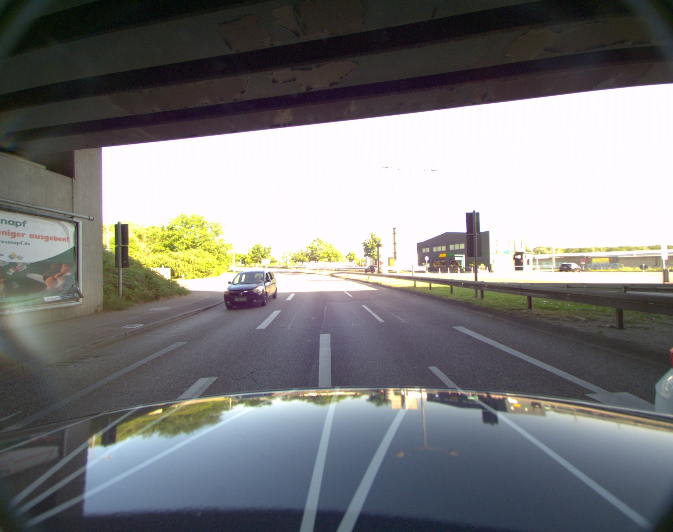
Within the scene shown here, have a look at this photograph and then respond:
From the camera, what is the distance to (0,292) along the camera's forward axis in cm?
585

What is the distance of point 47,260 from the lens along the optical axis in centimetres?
680

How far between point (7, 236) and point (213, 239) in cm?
5006

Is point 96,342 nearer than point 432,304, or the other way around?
point 96,342

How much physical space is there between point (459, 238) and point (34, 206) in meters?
51.8

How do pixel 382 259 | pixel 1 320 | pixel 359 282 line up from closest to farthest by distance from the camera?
1. pixel 1 320
2. pixel 359 282
3. pixel 382 259

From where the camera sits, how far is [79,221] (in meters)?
7.15

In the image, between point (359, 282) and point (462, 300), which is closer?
point (462, 300)

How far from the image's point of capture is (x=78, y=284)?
757 centimetres

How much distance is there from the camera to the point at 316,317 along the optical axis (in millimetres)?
8212

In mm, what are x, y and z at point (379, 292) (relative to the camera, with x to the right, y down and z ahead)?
(2634, 1505, 14887)

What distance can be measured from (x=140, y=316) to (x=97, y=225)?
3.49 meters

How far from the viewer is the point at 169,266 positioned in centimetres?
4170

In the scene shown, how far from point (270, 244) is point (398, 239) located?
39.9 meters

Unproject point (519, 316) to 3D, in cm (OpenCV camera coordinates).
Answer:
(504, 131, 655)

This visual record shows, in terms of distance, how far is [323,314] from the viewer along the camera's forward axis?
865 centimetres

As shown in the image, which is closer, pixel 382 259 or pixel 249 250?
pixel 382 259

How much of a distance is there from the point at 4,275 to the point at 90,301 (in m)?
2.34

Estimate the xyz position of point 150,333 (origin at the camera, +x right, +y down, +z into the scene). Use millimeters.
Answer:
(-5335, 1850, 6717)

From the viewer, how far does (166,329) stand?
734 cm

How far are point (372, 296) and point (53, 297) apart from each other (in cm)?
1215

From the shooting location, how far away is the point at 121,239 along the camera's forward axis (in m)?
9.68

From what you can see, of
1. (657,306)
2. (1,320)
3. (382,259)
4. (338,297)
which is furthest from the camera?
(382,259)
